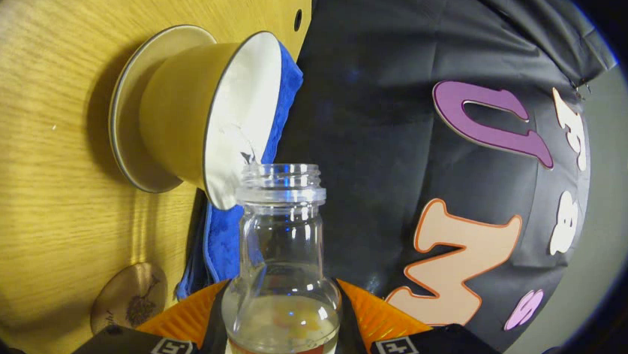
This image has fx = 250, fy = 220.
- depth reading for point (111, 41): 7.6 centimetres.
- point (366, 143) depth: 47.8 centimetres.
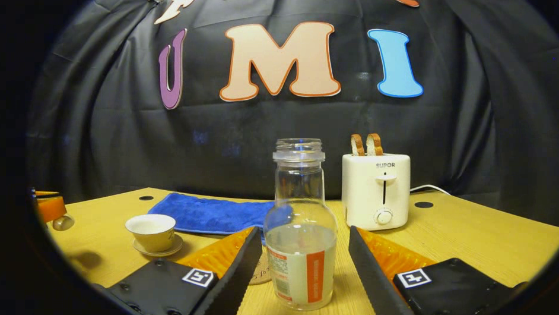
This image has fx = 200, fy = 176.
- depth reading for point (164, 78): 57.8 centimetres.
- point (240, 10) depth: 51.9 centimetres.
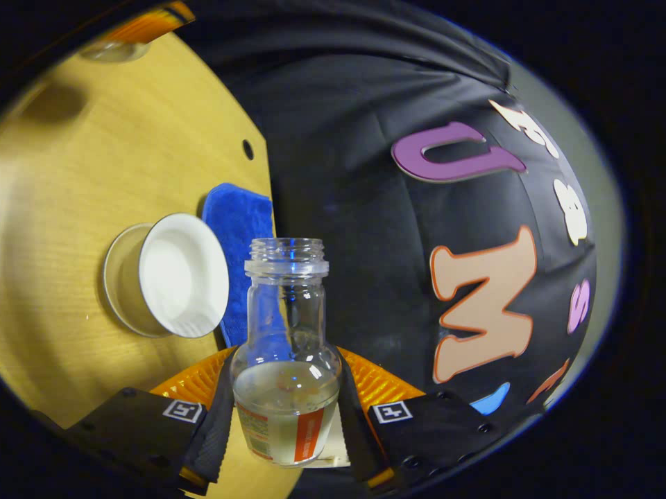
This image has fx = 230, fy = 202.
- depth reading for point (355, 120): 46.3 centimetres.
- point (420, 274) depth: 44.8 centimetres.
